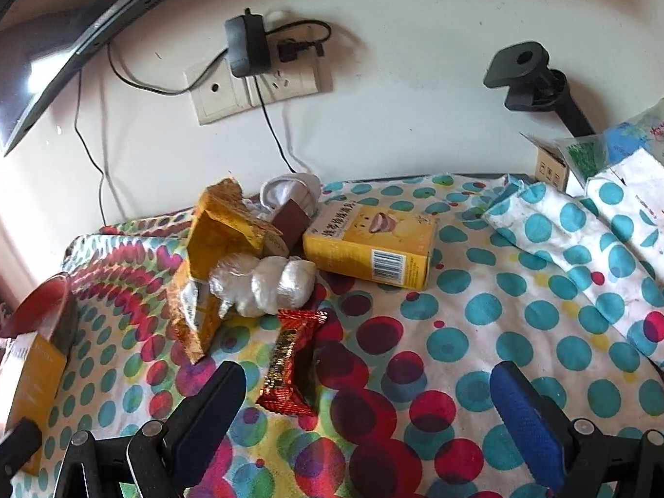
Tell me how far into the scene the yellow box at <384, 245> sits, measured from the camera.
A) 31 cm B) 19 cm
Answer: B) 19 cm
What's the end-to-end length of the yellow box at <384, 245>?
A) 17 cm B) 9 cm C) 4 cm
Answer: B) 9 cm
